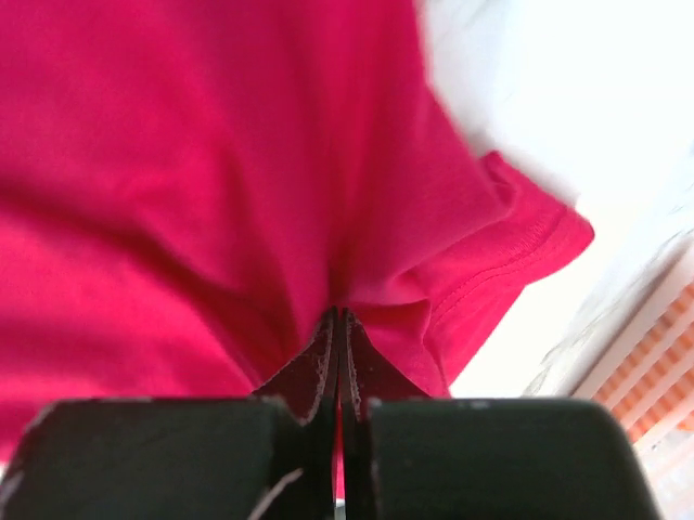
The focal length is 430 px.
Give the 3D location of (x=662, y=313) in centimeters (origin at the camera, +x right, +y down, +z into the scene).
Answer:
(17.0, 2.8, 22.4)

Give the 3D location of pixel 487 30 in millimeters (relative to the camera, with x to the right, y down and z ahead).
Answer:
(39, -64, 116)

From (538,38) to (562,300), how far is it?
5.42 inches

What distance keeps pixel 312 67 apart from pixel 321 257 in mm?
55

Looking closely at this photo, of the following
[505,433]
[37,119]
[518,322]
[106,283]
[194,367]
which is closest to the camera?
[505,433]

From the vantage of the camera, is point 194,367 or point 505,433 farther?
point 194,367

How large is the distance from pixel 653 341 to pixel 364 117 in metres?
0.221

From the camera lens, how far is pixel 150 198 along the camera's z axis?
11.0cm

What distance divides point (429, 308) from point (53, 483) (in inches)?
5.13

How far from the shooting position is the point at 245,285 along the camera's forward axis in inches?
5.16

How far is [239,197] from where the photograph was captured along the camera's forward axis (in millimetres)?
114

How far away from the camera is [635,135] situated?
0.161 m

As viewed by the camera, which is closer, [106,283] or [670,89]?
[106,283]

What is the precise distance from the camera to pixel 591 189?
17.1cm

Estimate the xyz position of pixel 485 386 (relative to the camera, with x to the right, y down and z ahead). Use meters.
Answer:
(0.081, 0.073, 0.244)

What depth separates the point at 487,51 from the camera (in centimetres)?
12.0

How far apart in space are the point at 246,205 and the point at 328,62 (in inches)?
1.65

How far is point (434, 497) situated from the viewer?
0.030 meters

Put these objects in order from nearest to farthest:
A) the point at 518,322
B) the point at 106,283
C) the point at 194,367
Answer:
1. the point at 106,283
2. the point at 194,367
3. the point at 518,322

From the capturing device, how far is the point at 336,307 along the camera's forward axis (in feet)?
0.472

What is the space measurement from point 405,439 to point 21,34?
10.2 cm

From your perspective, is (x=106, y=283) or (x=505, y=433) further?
(x=106, y=283)

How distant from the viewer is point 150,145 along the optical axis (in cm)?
10.0
